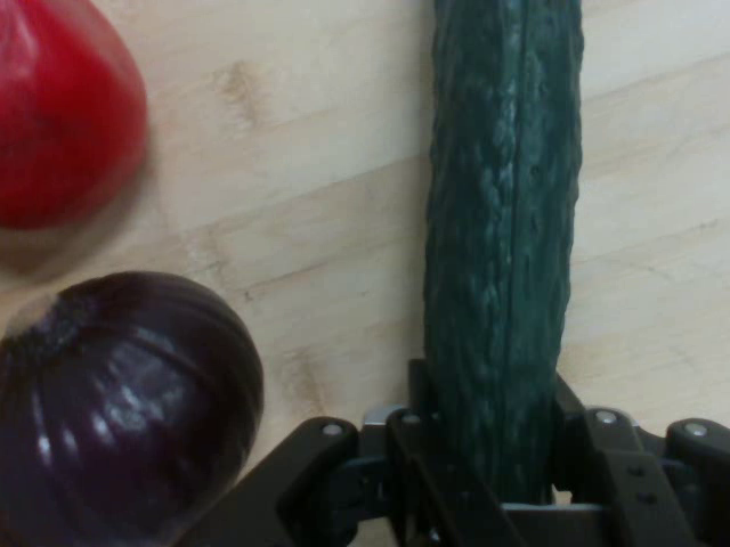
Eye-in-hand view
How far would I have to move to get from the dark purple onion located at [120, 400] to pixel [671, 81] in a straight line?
18.8 centimeters.

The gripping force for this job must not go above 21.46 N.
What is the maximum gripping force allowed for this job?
21.46 N

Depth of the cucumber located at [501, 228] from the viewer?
14.7 centimeters.

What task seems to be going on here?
Gripping a cucumber

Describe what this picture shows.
A black gripper is around the end of a dark green cucumber on a pale wooden surface, with a purple onion and a shiny red item to the left.

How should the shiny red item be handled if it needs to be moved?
Gently, without squeezing hard

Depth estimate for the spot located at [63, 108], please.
18.6 centimeters.

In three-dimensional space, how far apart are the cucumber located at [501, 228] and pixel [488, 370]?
3.0 centimeters.

